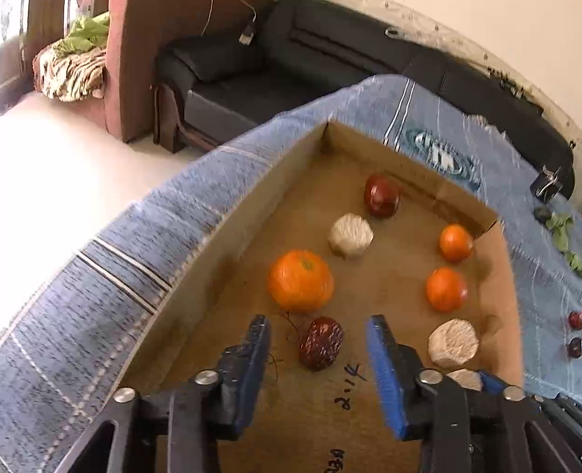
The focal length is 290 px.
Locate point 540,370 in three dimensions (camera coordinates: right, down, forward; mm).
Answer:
(239, 130, 175)

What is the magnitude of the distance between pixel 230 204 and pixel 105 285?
3.89 inches

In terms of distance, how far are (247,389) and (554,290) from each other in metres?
0.39

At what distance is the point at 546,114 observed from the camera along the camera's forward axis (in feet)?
3.13

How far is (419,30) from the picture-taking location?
105.6 cm

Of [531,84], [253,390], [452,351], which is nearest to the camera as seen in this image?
[253,390]

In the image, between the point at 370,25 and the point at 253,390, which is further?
the point at 370,25

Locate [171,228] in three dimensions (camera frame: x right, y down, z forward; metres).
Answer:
(-0.076, -0.006, 0.171)

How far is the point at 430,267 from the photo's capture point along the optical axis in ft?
0.70

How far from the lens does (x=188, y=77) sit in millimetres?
1039

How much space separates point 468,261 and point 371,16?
5.091ft

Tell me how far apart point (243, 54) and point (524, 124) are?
4.587ft

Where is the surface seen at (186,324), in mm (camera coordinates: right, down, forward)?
(-53, 43, 132)

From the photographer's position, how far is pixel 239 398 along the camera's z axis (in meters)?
0.07

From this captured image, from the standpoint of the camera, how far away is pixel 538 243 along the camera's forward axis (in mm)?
313

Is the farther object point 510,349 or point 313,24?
point 313,24

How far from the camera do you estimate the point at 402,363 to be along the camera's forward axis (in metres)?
0.08

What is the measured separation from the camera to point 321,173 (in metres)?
0.25

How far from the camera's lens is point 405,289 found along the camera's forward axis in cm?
19.2

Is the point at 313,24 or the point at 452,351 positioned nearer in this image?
the point at 452,351

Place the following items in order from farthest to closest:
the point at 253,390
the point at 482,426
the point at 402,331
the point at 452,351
the point at 402,331 > the point at 452,351 > the point at 253,390 > the point at 482,426

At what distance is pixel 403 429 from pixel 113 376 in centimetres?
13.1

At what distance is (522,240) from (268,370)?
375 millimetres
